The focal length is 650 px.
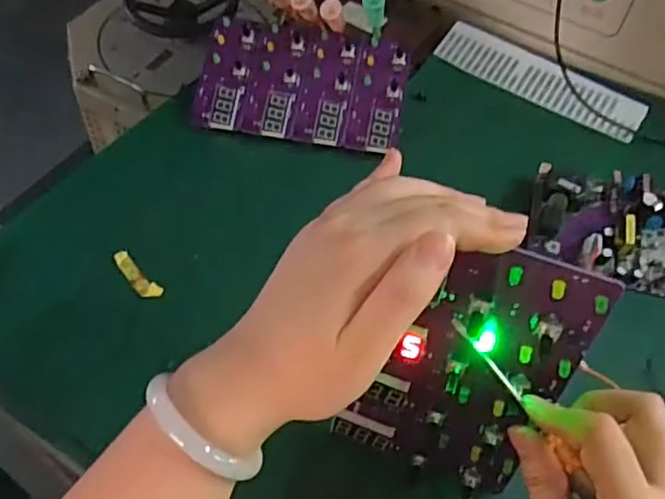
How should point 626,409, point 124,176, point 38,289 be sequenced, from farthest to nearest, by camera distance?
point 124,176, point 38,289, point 626,409

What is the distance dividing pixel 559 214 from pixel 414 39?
255mm

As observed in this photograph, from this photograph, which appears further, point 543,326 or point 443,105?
point 443,105

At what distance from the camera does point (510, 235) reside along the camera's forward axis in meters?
0.30

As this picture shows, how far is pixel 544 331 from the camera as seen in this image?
1.031 feet

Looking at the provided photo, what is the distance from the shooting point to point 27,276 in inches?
19.51

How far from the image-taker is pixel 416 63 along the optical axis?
65.0cm

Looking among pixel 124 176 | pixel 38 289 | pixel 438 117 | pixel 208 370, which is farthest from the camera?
pixel 438 117

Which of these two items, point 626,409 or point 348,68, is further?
point 348,68

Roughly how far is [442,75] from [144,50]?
1.668 ft

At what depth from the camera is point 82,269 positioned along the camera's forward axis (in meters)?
0.50

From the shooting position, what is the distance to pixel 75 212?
1.724ft

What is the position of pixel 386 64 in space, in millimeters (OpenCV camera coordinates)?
(49, -170, 597)

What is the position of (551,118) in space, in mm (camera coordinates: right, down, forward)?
(209, -125, 621)

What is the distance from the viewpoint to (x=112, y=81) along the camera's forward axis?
0.89 metres

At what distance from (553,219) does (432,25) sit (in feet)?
0.89

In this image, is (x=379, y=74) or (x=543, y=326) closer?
(x=543, y=326)

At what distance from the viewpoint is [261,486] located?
44.9 centimetres

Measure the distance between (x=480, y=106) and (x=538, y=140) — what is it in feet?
0.21

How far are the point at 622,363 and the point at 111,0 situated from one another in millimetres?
883

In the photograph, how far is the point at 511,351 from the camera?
1.096ft

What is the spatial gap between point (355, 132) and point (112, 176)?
0.696ft

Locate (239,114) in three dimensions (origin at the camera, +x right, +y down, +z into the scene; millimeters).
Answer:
(-83, -121, 586)
